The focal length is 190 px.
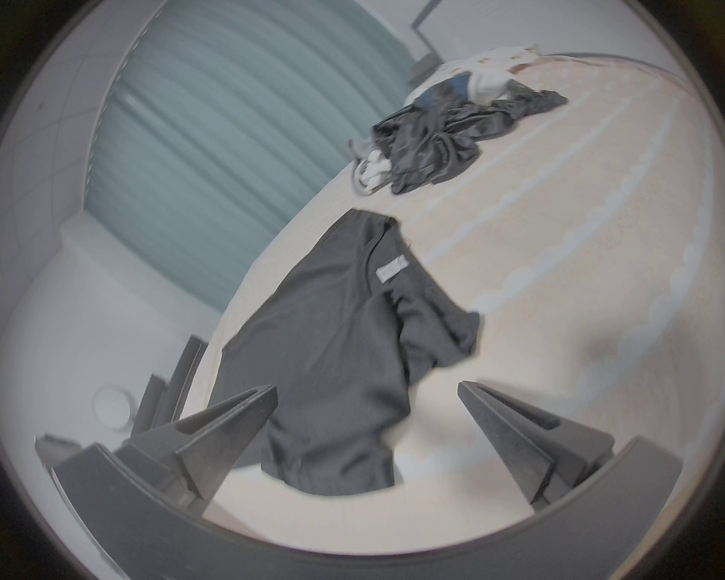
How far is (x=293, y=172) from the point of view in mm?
1333

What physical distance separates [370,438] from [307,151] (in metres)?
1.654

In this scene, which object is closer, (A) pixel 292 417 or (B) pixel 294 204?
(A) pixel 292 417

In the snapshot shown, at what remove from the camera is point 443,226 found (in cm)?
19.3

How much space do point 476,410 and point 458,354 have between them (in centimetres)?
4.4

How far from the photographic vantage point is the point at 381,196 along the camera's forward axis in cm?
35.6

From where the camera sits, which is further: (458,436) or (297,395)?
(297,395)

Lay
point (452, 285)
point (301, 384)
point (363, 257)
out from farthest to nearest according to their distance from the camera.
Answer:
point (363, 257) → point (301, 384) → point (452, 285)

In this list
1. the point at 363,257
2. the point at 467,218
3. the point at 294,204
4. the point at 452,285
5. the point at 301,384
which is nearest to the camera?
the point at 452,285

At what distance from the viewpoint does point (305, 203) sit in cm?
151.2

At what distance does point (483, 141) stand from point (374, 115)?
1373mm

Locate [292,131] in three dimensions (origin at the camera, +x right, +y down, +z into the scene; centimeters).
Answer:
(-50.9, -114.8, 113.1)

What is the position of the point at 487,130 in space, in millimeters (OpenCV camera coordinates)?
(188, -239, 210)

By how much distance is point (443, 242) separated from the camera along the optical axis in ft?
0.592

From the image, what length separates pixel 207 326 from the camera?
6.546 feet

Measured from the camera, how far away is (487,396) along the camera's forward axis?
6.8cm

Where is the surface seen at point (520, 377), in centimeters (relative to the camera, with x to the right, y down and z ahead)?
(8.6, 4.8, 8.2)

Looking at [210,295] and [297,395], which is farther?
[210,295]

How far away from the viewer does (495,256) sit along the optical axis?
13.3cm

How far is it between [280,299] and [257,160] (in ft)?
4.797

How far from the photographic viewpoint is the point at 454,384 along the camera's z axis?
0.350 ft

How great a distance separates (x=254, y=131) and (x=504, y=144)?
64.63 inches

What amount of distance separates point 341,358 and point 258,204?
1.724 m
